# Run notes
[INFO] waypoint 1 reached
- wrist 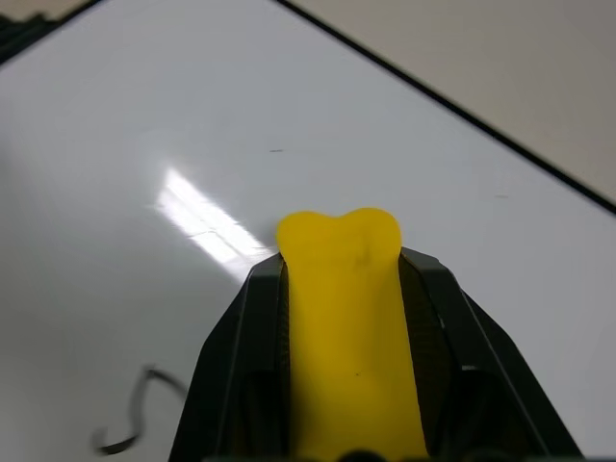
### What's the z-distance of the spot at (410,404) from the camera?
The camera depth at the spot at (410,404) is 0.078 m.

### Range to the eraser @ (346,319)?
From the lens, the eraser @ (346,319) is about 0.088 m away.

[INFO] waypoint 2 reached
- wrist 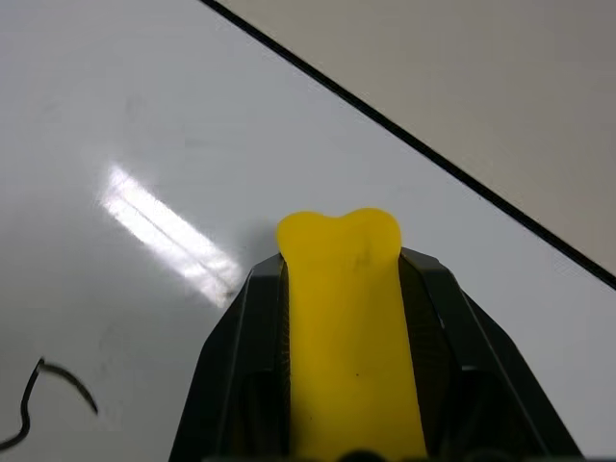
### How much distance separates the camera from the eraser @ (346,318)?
Judging by eye, the eraser @ (346,318) is 0.087 m from the camera.

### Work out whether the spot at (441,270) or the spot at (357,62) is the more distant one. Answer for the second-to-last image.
Measured from the camera, the farther of the spot at (441,270) and the spot at (357,62) is the spot at (357,62).

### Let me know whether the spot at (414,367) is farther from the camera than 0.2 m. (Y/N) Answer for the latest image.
N

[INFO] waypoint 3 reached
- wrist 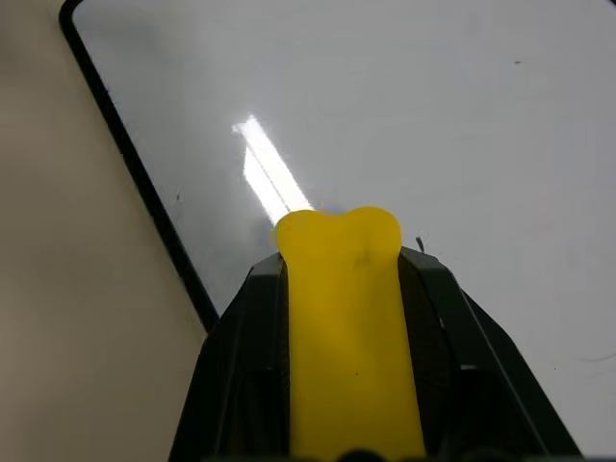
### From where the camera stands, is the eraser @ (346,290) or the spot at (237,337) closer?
Weighing the eraser @ (346,290) against the spot at (237,337) for camera distance, the nearer is the spot at (237,337).

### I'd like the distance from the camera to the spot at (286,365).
The range from the camera to the spot at (286,365) is 0.070 m.

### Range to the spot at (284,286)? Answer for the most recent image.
Judging by eye, the spot at (284,286) is 0.083 m from the camera.

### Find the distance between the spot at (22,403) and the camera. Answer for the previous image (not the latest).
The z-distance from the camera to the spot at (22,403) is 0.104 m.

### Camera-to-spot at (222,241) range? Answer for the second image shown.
From the lens, the spot at (222,241) is about 0.126 m away.

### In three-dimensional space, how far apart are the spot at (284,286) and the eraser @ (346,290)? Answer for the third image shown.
In the real scene, the spot at (284,286) and the eraser @ (346,290) are separated by 0.015 m, point to point.

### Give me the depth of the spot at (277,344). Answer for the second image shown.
The photo places the spot at (277,344) at a depth of 0.064 m.

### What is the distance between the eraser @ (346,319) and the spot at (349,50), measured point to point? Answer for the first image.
In the real scene, the eraser @ (346,319) and the spot at (349,50) are separated by 0.115 m, point to point.

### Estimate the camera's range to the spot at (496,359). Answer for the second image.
The spot at (496,359) appears at a camera distance of 0.063 m.

